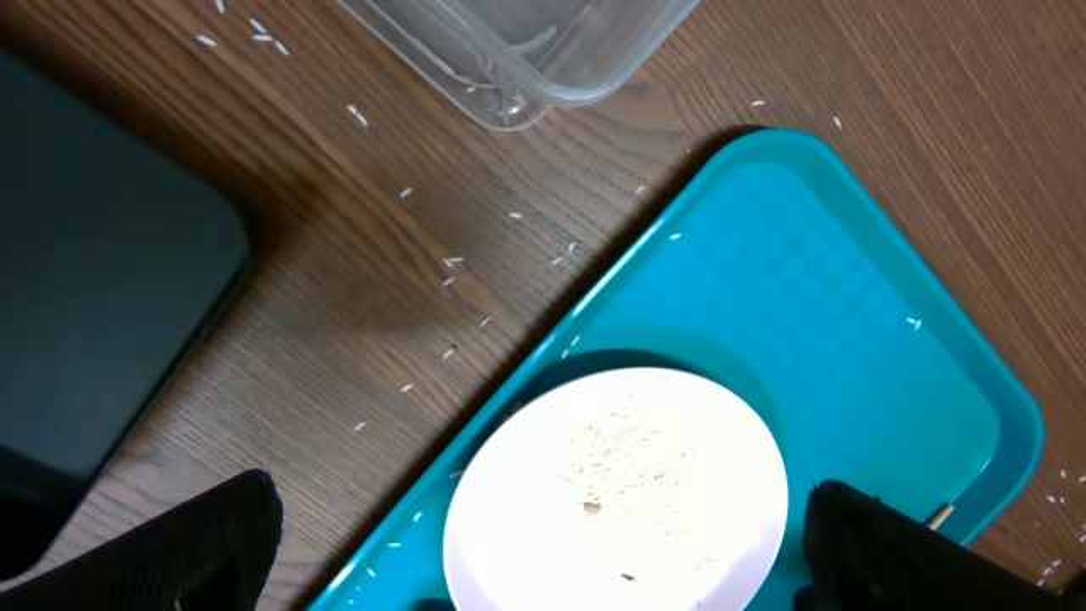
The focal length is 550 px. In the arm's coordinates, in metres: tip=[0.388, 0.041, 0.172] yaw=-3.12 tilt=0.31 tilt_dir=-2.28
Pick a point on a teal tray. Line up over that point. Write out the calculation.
Teal tray: pixel (771, 291)
Going straight down, the gripper lands at: (464, 296)
Error right in the picture ≈ 0.162 m
Error up in the picture ≈ -0.001 m
Picture right, in the arm's axes = (cos(yaw), sin(yaw)) = (cos(-3.12), sin(-3.12)) = (-1.000, -0.022)
Picture up, in the arm's axes = (-sin(yaw), cos(yaw)) = (0.022, -1.000)
Move = error right * picture right + error up * picture up = 0.162 * (-1.000, -0.022) + (-0.001) * (0.022, -1.000) = (-0.162, -0.003) m
Goal = tip + move = (0.388, 0.041) + (-0.162, -0.003) = (0.226, 0.038) m
Distance to move = sqrt((-0.162)^2 + (-0.003)^2) = 0.162 m
Lined up before the move (within 0.02 m)? 0.162 >= 0.02, so no
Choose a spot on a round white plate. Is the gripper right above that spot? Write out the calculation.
Round white plate: pixel (620, 508)
Going straight down, the gripper lands at: (464, 296)
Error right in the picture ≈ 0.081 m
Error up in the picture ≈ -0.119 m
Picture right, in the arm's axes = (cos(yaw), sin(yaw)) = (cos(-3.12), sin(-3.12)) = (-1.000, -0.022)
Picture up, in the arm's axes = (-sin(yaw), cos(yaw)) = (0.022, -1.000)
Move = error right * picture right + error up * picture up = 0.081 * (-1.000, -0.022) + (-0.119) * (0.022, -1.000) = (-0.084, 0.117) m
Goal = tip + move = (0.388, 0.041) + (-0.084, 0.117) = (0.304, 0.158) m
Distance to move = sqrt((-0.084)^2 + 0.117^2) = 0.144 m
Lined up (within 0.02 m)? 0.144 >= 0.02, so no
